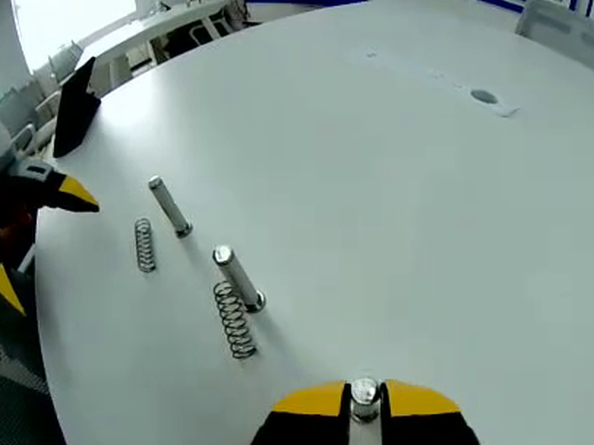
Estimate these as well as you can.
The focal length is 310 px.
depth difference (pixel (158, 212) farther than pixel (357, 353)): 4 inches
depth difference (pixel (166, 38) farther than pixel (332, 173)): 72 inches
depth difference (pixel (265, 46) farther than pixel (504, 245)): 15 inches
sensor-to-pixel (287, 201) distance: 10 inches
